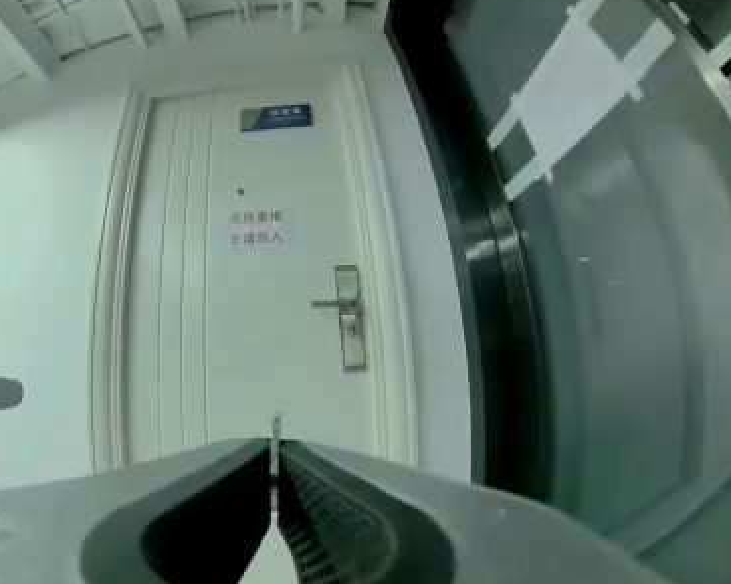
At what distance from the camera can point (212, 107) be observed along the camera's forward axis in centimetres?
99.6

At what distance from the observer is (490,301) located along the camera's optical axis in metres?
0.935

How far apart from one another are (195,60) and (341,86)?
70.2 centimetres

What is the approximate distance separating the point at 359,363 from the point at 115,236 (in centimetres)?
94.6

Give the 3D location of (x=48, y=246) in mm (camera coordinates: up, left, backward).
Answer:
(175, 1165, -708)

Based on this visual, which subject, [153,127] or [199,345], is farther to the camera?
[153,127]

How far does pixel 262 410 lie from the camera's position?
838 mm

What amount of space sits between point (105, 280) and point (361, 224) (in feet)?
2.931

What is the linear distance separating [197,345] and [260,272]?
316mm

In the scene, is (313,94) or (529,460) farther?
(313,94)

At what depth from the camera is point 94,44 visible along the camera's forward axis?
0.913 m

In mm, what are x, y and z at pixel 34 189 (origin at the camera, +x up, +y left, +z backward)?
(456, 1361, -725)

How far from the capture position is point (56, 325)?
26.47 inches

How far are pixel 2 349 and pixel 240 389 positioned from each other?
3.258 feet

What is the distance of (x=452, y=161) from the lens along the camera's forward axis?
1.007 m

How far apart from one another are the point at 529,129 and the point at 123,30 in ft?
6.444

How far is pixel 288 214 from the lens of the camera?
3.177 feet

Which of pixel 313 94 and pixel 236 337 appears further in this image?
pixel 313 94

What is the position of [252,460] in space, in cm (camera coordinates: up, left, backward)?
(-5.6, 3.4, -8.6)

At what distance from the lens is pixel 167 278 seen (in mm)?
845

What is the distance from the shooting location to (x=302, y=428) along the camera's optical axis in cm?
85.2
